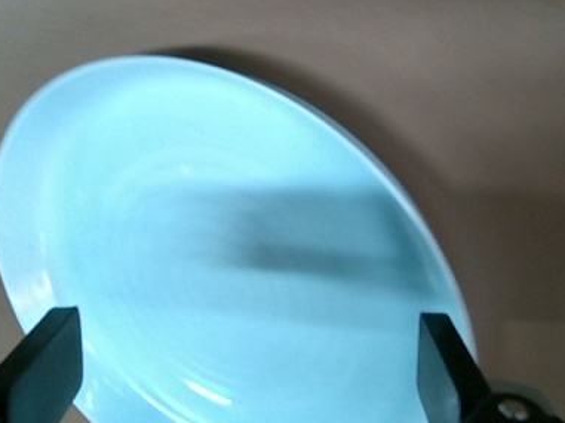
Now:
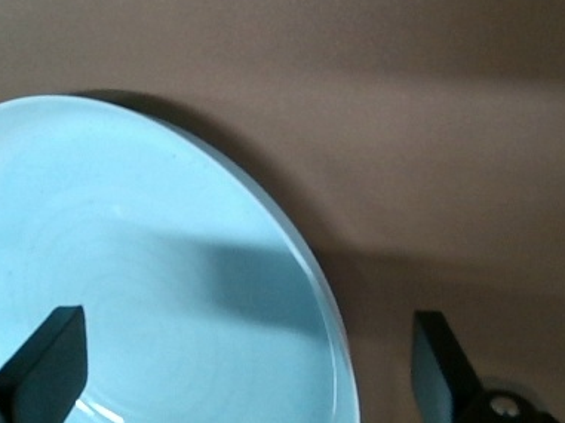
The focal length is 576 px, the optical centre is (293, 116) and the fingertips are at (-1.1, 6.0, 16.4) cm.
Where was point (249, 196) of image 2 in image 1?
[318, 129]
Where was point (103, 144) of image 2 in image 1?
[160, 105]
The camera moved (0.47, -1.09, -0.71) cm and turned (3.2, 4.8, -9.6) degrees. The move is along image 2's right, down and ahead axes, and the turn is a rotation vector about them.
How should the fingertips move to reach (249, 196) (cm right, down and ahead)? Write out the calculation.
Match in image 1: (318, 129)
Lens distortion: small
With the camera's turn undone = (318, 129) rotated by (-3.2, -4.8, 9.6) degrees = (265, 161)
Parallax in y = 161 − 196 = -35 px
Pixels from centre = 161 − 116 = 45 px
Depth = (focal length × move down − pixels from centre × move ahead) ÷ parallax = (576 × (-1.09) − 45 × (-0.71)) ÷ (-35) = (-627.84 − (-31.95)) ÷ (-35) = -595.89 ÷ (-35) = 17.0 cm
Right of the camera = (x − centre x) × depth ÷ focal length = (249 − 293) × 17.0 ÷ 576 = -1.3 cm
Down from the camera = (y − centre y) × depth ÷ focal length = (196 − 116) × 17.0 ÷ 576 = 2.4 cm
Offset = (right, down, depth) − fingertips = (-1.3, 2.4, 17.0) − (-1.1, 6.0, 16.4) = (-0.2, -3.6, 0.6) cm
Between the fingers? no
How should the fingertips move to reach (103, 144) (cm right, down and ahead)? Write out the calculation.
Match in image 1: (160, 105)
Lens distortion: small
With the camera's turn undone = (160, 105) rotated by (-3.2, -4.8, 9.6) degrees = (109, 111)
Parallax in y = 111 − 144 = -33 px
Pixels from centre = 111 − 116 = -5 px
Depth = (focal length × move down − pixels from centre × move ahead) ÷ parallax = (576 × (-1.09) − (-5) × (-0.71)) ÷ (-33) = (-627.84 − 3.55) ÷ (-33) = -631.39 ÷ (-33) = 19.1 cm
Right of the camera = (x − centre x) × depth ÷ focal length = (103 − 293) × 19.1 ÷ 576 = -6.3 cm
Down from the camera = (y − centre y) × depth ÷ focal length = (144 − 116) × 19.1 ÷ 576 = 0.9 cm
Offset = (right, down, depth) − fingertips = (-6.3, 0.9, 19.1) − (-1.1, 6.0, 16.4) = (-5.2, -5.1, 2.7) cm
Between the fingers? no
